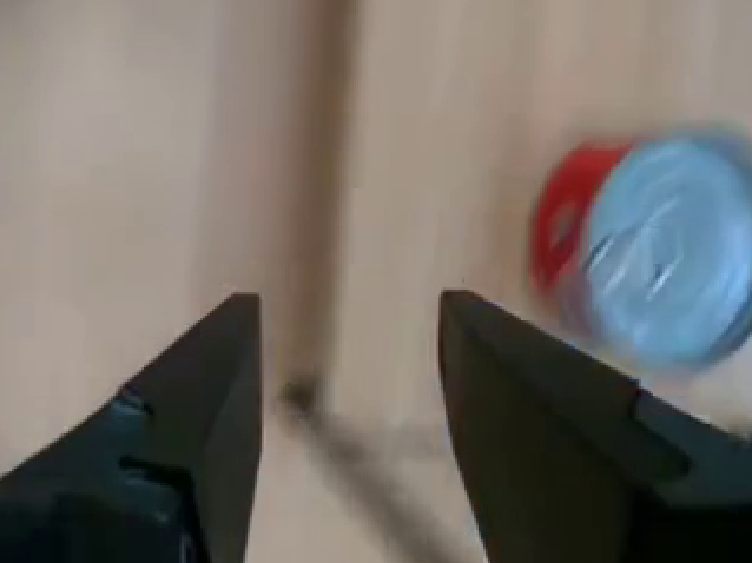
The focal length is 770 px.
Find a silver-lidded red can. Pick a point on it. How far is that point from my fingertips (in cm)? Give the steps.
Where the fingertips would meet: at (343, 326), depth: about 10.9 cm
Silver-lidded red can: at (656, 243), depth: about 25.9 cm
Forward = object depth - fingertip depth = 25.9 - 10.9 = 15.0 cm
Right of the fingertips: about 12.1 cm
Down from the fingertips: about -0.2 cm
Distance = sqrt(forward^2 + right^2 + down^2) = sqrt(15.0^2 + 12.1^2 + (-0.2)^2) = 19.3 cm
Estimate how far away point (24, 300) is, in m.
0.276
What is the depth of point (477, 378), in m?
0.089
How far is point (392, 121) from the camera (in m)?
0.265
